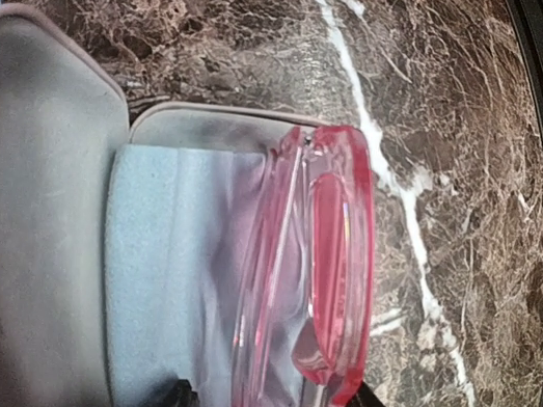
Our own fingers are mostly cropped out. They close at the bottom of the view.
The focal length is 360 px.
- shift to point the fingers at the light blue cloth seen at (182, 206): 1.0 inches left; 1.9 inches up.
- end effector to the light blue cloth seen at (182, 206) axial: 1.0 inches.
